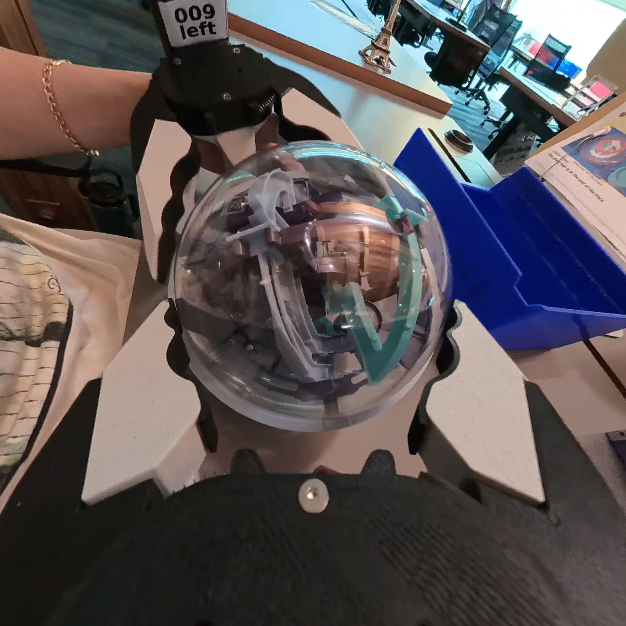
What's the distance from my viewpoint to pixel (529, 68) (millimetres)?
3283 millimetres

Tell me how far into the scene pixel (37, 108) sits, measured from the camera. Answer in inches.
8.8 inches

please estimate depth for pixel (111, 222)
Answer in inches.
35.0 inches

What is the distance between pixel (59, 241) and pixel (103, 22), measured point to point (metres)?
2.949 metres

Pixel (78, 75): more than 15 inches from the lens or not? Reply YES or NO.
NO

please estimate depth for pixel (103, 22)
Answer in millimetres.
1921 millimetres

